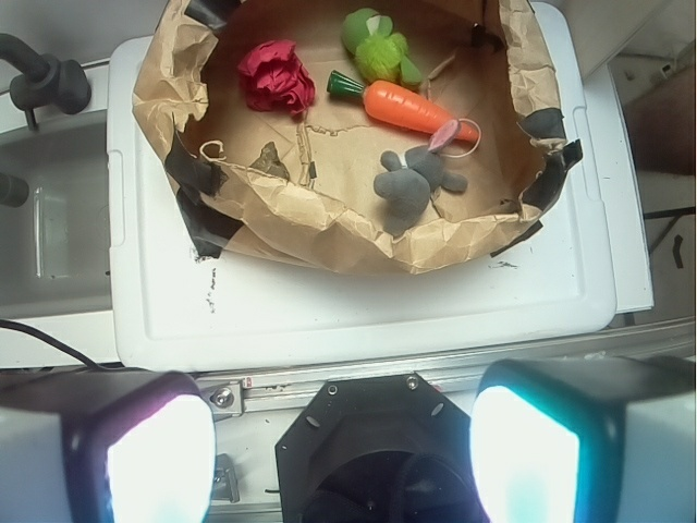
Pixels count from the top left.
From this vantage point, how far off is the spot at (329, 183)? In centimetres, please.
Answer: Approximately 27.9 cm.
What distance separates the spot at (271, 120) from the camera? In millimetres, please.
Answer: Maybe 285 mm.
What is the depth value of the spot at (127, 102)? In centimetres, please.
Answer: I'd say 29.7 cm.
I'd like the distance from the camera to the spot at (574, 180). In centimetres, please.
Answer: Depth: 29.6 cm.
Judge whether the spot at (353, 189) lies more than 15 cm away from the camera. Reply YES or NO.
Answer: YES
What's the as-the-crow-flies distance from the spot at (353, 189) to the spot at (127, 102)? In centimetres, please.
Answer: About 21.0 cm, straight-line.
